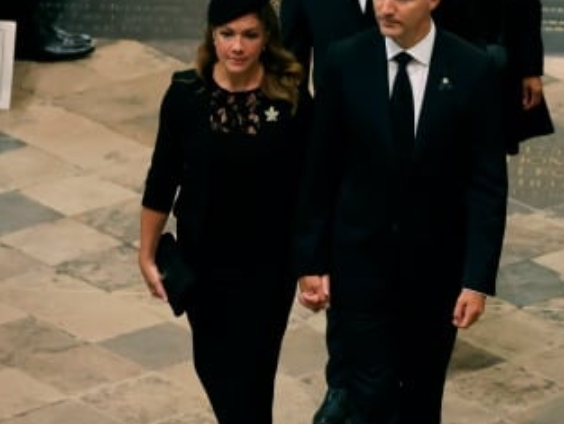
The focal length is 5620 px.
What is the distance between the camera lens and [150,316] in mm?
23209

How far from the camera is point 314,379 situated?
22.2 meters

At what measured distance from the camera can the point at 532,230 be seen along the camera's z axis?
24513 mm

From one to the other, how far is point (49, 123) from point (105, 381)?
15.1 ft

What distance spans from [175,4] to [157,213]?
10.2 meters

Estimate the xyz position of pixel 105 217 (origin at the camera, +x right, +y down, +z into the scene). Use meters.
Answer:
(-0.78, 0.02, 24.84)

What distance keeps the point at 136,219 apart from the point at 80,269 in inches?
35.7

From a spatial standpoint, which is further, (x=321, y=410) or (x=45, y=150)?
(x=45, y=150)

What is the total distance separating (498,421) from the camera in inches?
849

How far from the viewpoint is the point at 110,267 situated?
78.7 ft

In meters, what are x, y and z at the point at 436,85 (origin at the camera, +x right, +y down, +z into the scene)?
(0.51, -0.41, 18.38)

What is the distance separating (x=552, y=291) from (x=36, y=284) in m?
2.17

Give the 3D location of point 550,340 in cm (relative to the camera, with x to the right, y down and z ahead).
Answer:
(109, 52, 2273)

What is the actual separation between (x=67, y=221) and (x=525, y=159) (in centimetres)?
232

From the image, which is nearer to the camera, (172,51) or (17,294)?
(17,294)

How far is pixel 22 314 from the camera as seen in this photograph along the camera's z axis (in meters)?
23.2

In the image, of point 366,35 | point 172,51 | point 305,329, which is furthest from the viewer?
point 172,51

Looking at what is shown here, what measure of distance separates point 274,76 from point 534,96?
4.06 metres

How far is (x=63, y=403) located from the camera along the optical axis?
2187cm

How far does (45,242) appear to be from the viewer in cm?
2442

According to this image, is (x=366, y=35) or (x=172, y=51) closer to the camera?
(x=366, y=35)

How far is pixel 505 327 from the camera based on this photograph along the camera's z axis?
75.3 ft

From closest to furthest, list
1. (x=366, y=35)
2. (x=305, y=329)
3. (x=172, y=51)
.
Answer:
(x=366, y=35)
(x=305, y=329)
(x=172, y=51)
